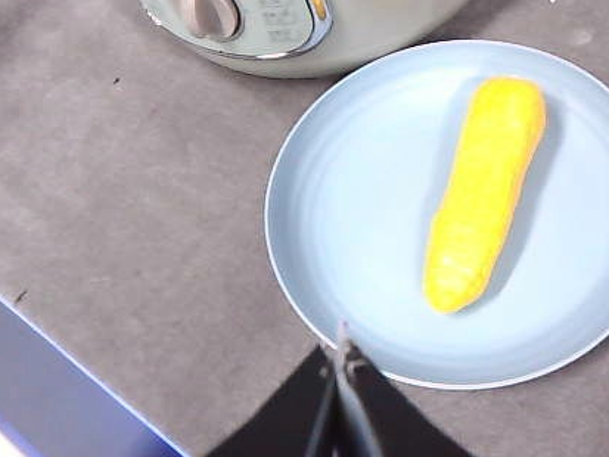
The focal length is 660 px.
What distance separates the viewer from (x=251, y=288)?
0.37 m

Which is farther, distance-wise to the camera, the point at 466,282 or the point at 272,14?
the point at 272,14

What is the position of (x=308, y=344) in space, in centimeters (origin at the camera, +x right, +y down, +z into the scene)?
(0.2, 6.0, 34.5)

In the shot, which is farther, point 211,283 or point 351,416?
point 211,283

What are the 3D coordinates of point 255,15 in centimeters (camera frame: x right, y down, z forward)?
(-2.5, -10.9, 34.2)

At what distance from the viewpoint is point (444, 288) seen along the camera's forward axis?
315 millimetres

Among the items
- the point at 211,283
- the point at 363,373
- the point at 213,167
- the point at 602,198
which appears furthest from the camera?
the point at 213,167

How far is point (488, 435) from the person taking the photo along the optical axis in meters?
0.30

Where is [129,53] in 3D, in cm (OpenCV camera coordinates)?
(-12.1, -12.1, 46.9)

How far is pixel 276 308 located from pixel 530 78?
0.19 metres

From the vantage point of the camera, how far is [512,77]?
37.0 centimetres

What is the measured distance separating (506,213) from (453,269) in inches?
1.62

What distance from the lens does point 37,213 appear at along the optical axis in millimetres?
425

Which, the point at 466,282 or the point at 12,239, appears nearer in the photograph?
the point at 466,282

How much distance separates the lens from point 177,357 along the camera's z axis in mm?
359

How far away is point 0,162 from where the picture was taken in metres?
0.45

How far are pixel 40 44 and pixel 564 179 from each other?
0.37 meters

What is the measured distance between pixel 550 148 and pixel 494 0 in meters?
0.12

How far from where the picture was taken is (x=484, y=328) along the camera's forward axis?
0.32m

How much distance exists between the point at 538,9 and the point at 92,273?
0.31 metres

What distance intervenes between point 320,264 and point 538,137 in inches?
5.20

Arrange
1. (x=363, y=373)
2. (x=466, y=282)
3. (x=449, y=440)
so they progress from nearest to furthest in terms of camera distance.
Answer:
(x=449, y=440)
(x=363, y=373)
(x=466, y=282)

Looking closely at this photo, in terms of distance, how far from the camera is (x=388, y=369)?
31.3cm
